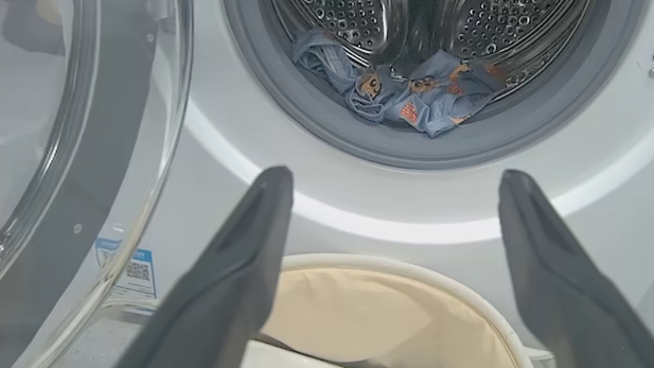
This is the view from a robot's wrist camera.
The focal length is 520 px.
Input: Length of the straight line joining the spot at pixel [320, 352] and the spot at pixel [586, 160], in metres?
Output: Approx. 0.349 metres.
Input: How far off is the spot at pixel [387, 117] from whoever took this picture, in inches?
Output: Approx. 21.2 inches.
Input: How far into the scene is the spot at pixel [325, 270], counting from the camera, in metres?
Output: Approx. 0.560 metres.
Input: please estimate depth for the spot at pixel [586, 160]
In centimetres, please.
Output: Approx. 46.4 centimetres.
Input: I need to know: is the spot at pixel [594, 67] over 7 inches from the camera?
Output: Yes.
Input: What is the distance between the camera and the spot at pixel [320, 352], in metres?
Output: Approx. 0.601 metres.
